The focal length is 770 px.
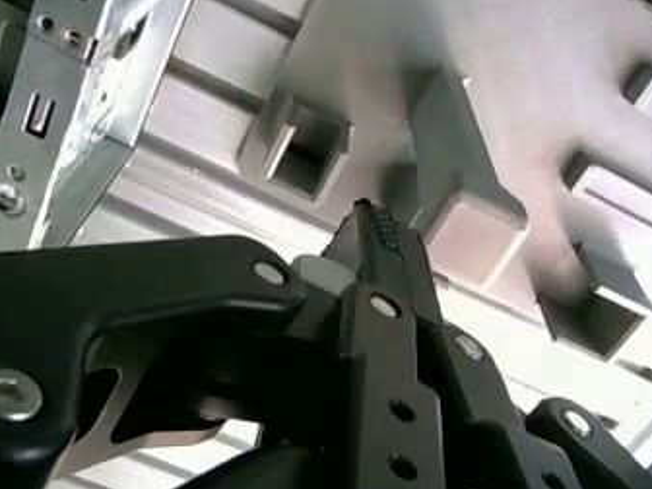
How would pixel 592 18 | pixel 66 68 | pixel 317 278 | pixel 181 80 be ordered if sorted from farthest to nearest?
pixel 181 80 → pixel 592 18 → pixel 66 68 → pixel 317 278

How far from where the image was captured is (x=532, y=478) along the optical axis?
0.09 meters

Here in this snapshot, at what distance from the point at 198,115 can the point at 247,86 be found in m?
0.03

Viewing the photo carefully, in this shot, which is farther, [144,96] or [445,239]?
[144,96]

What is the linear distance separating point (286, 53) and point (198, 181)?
0.257ft

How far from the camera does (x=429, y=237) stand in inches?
9.27

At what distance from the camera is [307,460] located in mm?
90

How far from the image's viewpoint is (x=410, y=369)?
0.11 m

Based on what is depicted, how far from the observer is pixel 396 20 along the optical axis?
34.3cm

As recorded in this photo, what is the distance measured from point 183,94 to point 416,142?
113mm

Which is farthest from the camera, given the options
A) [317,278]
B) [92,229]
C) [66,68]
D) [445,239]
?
[92,229]

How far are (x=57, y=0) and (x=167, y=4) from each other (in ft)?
0.53

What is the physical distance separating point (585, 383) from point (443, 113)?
0.21 m

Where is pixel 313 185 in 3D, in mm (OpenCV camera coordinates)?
(-6, -26, 346)

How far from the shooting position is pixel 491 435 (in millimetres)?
102

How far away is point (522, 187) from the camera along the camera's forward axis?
0.38m

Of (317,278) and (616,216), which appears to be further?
(616,216)

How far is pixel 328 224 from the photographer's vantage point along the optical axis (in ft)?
1.30

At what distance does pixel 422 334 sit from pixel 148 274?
0.156 feet

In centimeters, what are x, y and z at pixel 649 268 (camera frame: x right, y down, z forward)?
(16.6, 1.3, 39.4)

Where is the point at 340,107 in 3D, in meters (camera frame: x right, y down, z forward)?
(0.007, -0.063, 0.361)

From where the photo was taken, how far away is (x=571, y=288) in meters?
0.40

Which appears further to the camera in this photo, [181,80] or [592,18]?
[181,80]
